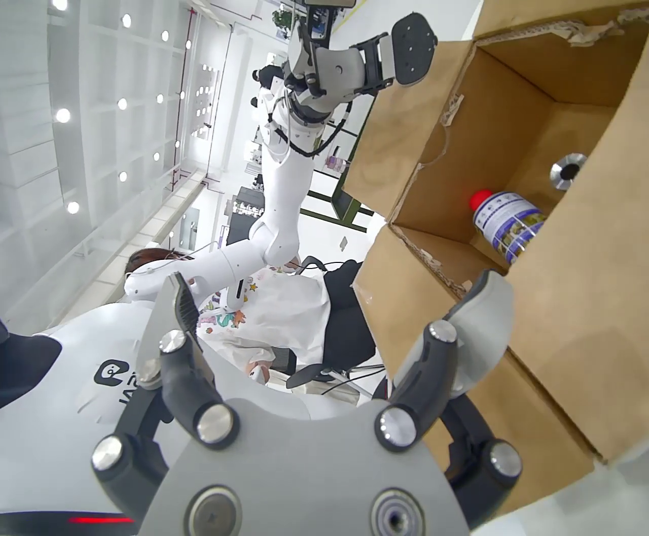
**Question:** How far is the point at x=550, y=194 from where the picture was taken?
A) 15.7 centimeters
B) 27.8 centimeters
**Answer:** B

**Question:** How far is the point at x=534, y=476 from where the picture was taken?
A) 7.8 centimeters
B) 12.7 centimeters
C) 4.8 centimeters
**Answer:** B

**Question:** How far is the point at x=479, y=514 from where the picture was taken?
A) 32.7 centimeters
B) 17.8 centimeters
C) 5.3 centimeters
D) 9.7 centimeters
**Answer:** C

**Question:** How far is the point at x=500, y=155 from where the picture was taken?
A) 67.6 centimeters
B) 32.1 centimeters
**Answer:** B

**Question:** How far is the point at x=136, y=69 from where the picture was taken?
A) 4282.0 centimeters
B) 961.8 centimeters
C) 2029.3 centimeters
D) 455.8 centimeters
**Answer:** D

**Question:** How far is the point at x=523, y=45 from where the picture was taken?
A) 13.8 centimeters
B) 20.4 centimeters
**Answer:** B

